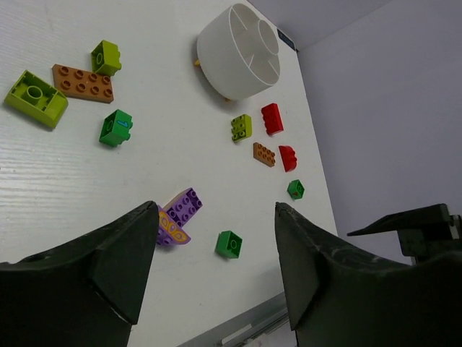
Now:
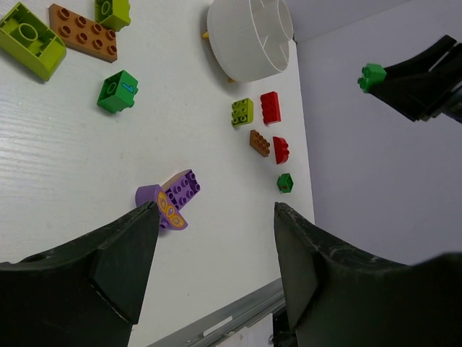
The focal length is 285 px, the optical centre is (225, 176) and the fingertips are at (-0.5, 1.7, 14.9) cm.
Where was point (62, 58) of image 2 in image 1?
[65, 107]
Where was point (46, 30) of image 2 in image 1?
[49, 88]
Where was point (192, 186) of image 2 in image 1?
[194, 202]
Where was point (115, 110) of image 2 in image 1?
[116, 143]
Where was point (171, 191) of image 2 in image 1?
[173, 210]
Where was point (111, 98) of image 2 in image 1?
[109, 134]
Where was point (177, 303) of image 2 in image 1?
[190, 313]
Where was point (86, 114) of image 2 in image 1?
[90, 151]
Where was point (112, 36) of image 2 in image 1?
[107, 81]
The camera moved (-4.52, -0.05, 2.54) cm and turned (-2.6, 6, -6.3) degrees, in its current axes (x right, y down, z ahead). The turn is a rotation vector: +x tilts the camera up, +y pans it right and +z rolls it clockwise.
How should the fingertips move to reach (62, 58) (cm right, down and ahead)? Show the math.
Same point in image 1: (65, 107)
Lens distortion: small
Corrected for the turn = (65, 107) rotated by (2.6, -6, 6.3) degrees = (31, 68)
Shift in x = 31 - 62 = -31 px
Pixels from centre = 31 - 225 = -194 px
Depth = (focal length × move right - pixels from centre × move ahead) / shift = (285 × (-4.52) - (-194) × 2.54) / (-31) = (-1288.2 - (-492.76)) / (-31) = -795.44 / (-31) = 25.7 cm
Right of the camera ≈ -15.0 cm
Down from the camera ≈ -10.8 cm
Offset = (right, down, depth) - fingertips = (-15.0, -10.8, 25.7) - (-0.5, 1.7, 14.9) = (-14.5, -12.5, 10.8) cm
Is that point where the fingertips would close? no
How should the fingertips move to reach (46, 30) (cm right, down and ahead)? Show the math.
Same point in image 1: (49, 88)
Lens distortion: small
Corrected for the turn = (49, 88) rotated by (2.6, -6, 6.3) degrees = (14, 44)
Shift in x = 14 - 46 = -32 px
Pixels from centre = 14 - 225 = -211 px
Depth = (focal length × move right - pixels from centre × move ahead) / shift = (285 × (-4.52) - (-211) × 2.54) / (-32) = (-1288.2 - (-535.94)) / (-32) = -752.26 / (-32) = 23.5 cm
Right of the camera ≈ -15.0 cm
Down from the camera ≈ -12.2 cm
Offset = (right, down, depth) - fingertips = (-15.0, -12.2, 23.5) - (-0.5, 1.7, 14.9) = (-14.5, -13.9, 8.6) cm
Is that point where the fingertips would close? no
